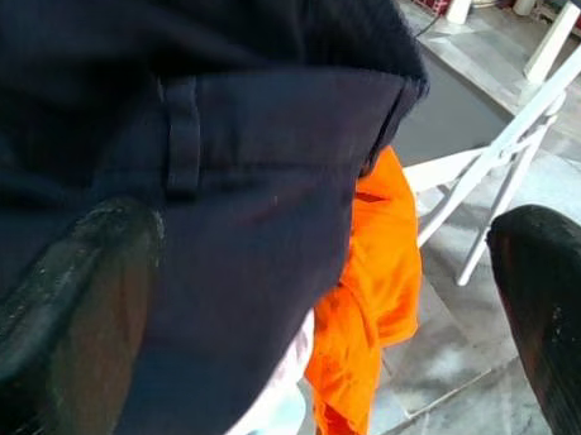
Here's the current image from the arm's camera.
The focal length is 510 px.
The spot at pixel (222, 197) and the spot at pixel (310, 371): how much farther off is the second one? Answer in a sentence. The depth of the spot at pixel (310, 371) exceeds that of the spot at pixel (222, 197) by 6.6 centimetres.
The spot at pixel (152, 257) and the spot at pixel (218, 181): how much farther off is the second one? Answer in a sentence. The depth of the spot at pixel (218, 181) exceeds that of the spot at pixel (152, 257) by 6.3 centimetres.
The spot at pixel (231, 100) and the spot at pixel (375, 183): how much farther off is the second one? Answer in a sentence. The depth of the spot at pixel (375, 183) exceeds that of the spot at pixel (231, 100) by 13.5 centimetres.
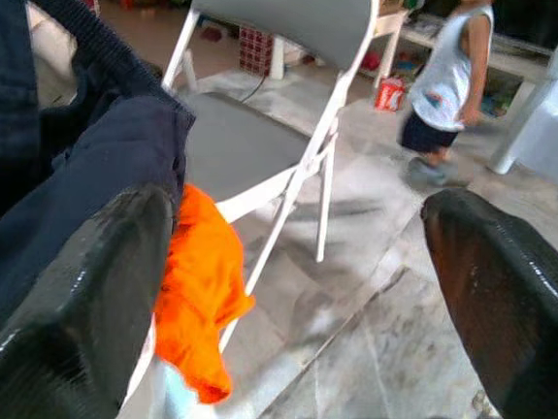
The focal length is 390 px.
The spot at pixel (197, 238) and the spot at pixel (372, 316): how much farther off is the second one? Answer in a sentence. The depth of the spot at pixel (372, 316) exceeds that of the spot at pixel (197, 238) by 67.0 centimetres.
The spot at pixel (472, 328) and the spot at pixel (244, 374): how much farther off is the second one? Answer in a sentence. The depth of the spot at pixel (244, 374) exceeds that of the spot at pixel (472, 328) by 78.8 centimetres.
